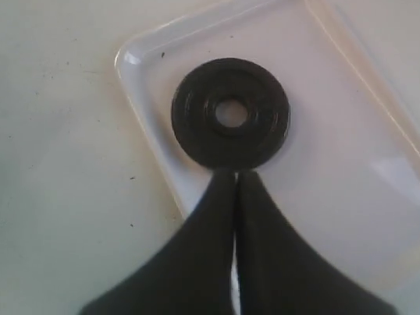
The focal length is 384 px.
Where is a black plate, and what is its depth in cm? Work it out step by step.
Pixel: (230, 113)
Endpoints: (172, 114), (289, 114)
Size in pixels = 289 − 172 = 117 px
Actual size ≈ 8.7 cm
Depth = focal length × actual size ÷ size in pixels = 384 × 8.7 ÷ 117 = 28.6 cm
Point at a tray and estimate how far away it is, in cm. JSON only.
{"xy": [385, 175], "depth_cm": 28.4}
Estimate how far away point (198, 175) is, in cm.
27.6
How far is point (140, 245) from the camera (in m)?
0.261
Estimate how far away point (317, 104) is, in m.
0.301
